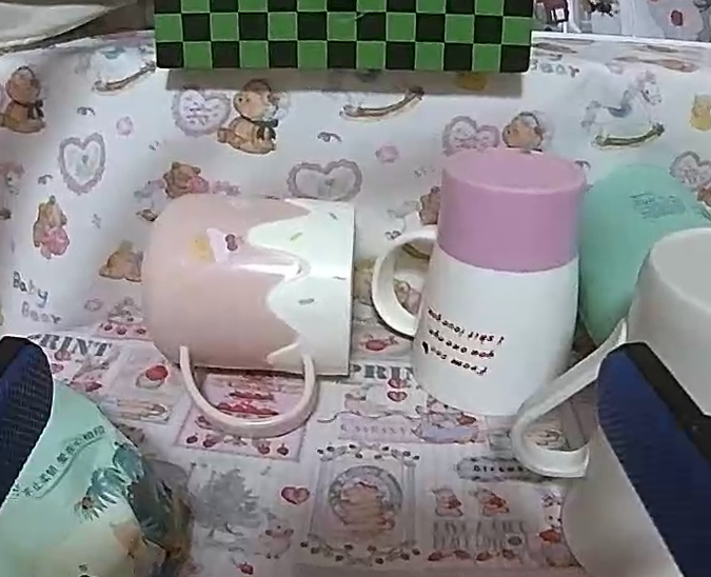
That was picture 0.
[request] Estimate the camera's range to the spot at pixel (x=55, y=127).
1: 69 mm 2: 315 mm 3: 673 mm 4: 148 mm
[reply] 2
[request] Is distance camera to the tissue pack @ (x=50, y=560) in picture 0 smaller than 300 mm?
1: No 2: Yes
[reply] 2
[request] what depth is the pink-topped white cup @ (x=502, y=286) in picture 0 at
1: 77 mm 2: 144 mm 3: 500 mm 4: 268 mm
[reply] 4
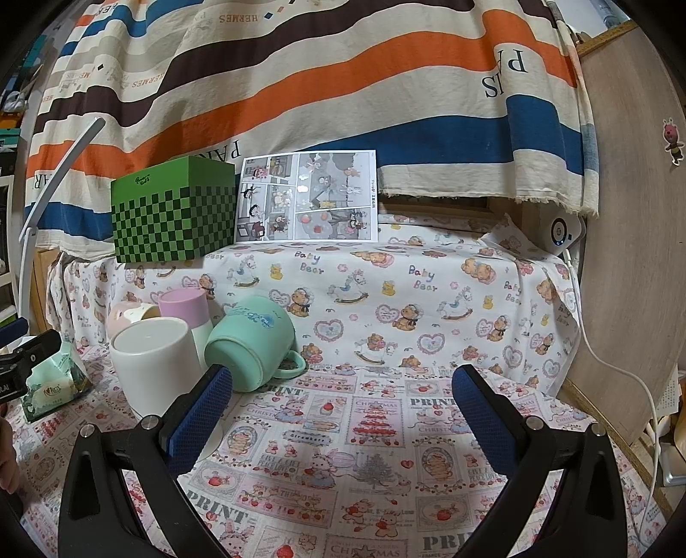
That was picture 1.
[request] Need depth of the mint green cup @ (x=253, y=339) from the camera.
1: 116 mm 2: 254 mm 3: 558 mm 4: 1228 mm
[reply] 2
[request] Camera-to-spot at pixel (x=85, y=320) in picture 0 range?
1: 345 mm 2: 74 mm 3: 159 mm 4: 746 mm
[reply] 1
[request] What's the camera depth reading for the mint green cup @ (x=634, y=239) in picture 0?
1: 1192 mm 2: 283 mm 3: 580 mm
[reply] 2
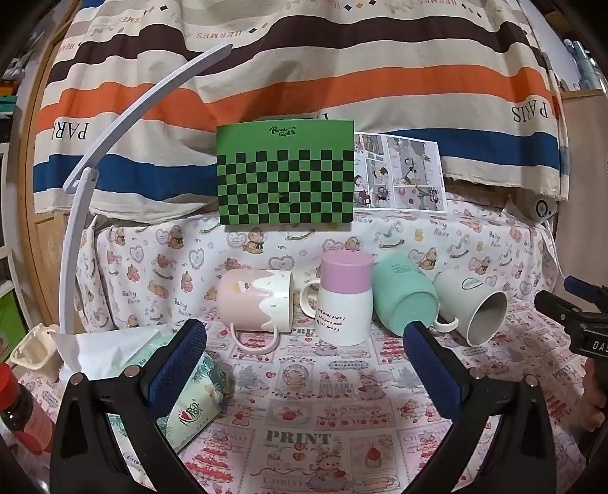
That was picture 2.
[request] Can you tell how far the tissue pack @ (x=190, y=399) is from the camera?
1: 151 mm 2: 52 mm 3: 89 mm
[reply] 1
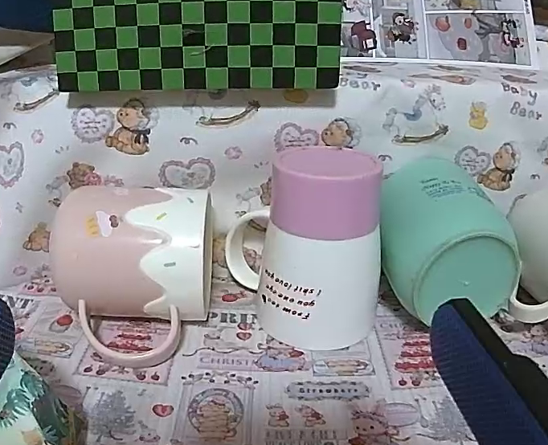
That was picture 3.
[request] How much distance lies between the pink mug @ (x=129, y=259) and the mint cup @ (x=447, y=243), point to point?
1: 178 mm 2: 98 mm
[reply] 1
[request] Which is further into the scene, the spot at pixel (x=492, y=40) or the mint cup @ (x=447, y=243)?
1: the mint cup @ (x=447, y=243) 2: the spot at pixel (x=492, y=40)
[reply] 2
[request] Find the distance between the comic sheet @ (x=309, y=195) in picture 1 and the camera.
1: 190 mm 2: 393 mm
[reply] 2
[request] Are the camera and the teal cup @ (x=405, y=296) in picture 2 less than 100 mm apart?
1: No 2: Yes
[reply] 1
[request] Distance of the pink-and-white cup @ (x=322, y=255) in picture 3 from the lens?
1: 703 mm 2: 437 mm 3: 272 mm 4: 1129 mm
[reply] 3
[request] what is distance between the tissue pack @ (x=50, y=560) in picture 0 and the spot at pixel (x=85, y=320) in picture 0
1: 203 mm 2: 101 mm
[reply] 1
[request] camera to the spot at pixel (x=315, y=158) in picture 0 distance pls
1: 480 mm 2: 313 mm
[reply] 2
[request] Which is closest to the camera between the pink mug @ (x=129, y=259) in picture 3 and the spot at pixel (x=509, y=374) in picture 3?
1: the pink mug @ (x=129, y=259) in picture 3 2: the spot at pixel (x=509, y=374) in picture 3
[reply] 2
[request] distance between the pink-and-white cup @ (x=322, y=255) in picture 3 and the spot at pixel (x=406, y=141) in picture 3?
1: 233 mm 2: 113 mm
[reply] 2
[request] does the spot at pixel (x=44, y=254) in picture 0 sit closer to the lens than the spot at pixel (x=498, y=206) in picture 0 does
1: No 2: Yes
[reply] 1
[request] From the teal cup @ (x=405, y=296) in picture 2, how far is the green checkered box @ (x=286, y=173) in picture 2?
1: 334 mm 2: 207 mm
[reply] 2
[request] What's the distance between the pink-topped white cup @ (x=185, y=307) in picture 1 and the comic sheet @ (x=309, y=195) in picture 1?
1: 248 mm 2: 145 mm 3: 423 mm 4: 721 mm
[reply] 1
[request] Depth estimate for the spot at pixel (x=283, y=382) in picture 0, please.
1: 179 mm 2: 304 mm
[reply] 2
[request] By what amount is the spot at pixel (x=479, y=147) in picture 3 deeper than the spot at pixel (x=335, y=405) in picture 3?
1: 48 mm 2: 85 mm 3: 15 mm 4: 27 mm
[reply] 2
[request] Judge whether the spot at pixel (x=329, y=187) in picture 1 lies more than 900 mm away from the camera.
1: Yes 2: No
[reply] 2
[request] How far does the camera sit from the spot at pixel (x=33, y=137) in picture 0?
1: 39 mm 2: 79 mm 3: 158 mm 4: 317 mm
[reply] 4
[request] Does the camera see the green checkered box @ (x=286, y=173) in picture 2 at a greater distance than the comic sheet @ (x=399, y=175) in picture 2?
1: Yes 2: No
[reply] 2
